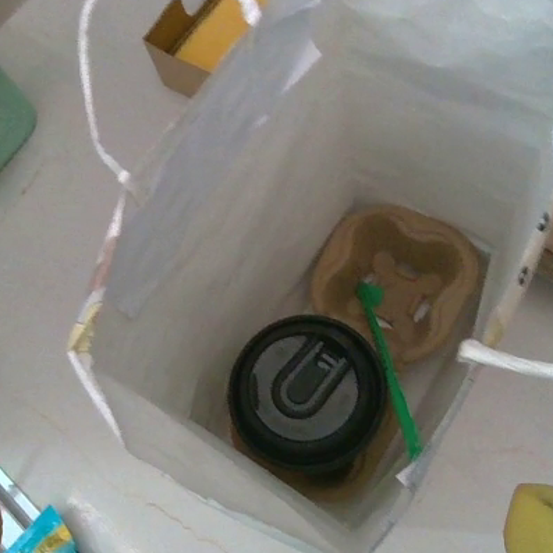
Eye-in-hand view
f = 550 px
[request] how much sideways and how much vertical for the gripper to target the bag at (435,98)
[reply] To aim the arm at the bag at (435,98), jog it 9.3 cm to the right and 4.5 cm up.
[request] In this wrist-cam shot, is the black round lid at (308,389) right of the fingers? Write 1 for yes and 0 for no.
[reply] 1
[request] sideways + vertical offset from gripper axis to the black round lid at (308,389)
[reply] Aligning the claw with the black round lid at (308,389) in the tool frame takes 3.1 cm to the right and 9.8 cm down.
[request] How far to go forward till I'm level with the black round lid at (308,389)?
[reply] The along-axis distance from the fingertips to the black round lid at (308,389) works out to 17.9 cm.
